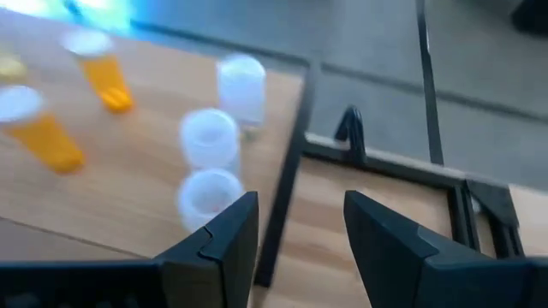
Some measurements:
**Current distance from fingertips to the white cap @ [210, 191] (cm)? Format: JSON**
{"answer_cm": 5.3}

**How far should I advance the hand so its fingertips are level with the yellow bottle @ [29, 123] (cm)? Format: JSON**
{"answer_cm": 5.5}

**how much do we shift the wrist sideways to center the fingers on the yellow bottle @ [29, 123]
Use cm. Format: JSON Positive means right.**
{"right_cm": -15.2}

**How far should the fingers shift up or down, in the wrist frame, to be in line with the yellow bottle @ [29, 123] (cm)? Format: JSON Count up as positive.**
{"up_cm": 1.7}

